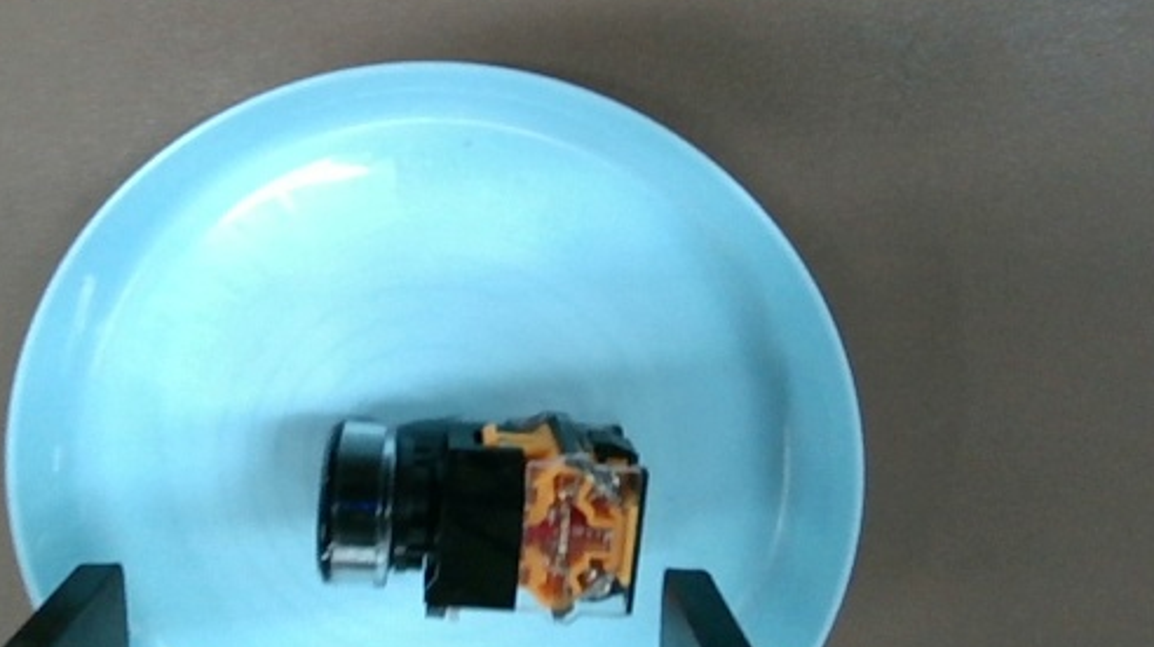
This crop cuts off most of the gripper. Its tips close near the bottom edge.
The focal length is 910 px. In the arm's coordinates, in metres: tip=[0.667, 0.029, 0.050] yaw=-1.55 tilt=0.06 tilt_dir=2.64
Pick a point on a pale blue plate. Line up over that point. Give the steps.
Pale blue plate: pixel (395, 195)
Spot straight below the gripper: (403, 563)
Offset right in the image: about -0.001 m
Offset up in the image: about 0.074 m
Image right, in the arm's axes = (cos(yaw), sin(yaw)) = (cos(-1.55), sin(-1.55)) = (0.021, -1.000)
Image up, in the arm's axes = (-sin(yaw), cos(yaw)) = (1.000, 0.021)
Move = offset right * image right + offset up * image up = -0.001 * (0.021, -1.000) + 0.074 * (1.000, 0.021) = (0.074, 0.003) m
New position = tip + move = (0.667, 0.029) + (0.074, 0.003) = (0.741, 0.032) m
Distance to move = sqrt(0.074^2 + 0.003^2) = 0.074 m
Lined up before moving (within 0.02 m)? 0.074 >= 0.02, so no
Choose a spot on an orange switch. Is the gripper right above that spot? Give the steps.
Orange switch: pixel (491, 514)
Spot straight below the gripper: (403, 563)
Offset right in the image: about 0.018 m
Offset up in the image: about 0.011 m
Image right, in the arm's axes = (cos(yaw), sin(yaw)) = (cos(-1.55), sin(-1.55)) = (0.021, -1.000)
Image up, in the arm's axes = (-sin(yaw), cos(yaw)) = (1.000, 0.021)
Move = offset right * image right + offset up * image up = 0.018 * (0.021, -1.000) + 0.011 * (1.000, 0.021) = (0.011, -0.018) m
New position = tip + move = (0.667, 0.029) + (0.011, -0.018) = (0.678, 0.011) m
Distance to move = sqrt(0.011^2 + (-0.018)^2) = 0.021 m
Lined up (within 0.02 m)? 0.021 >= 0.02, so no
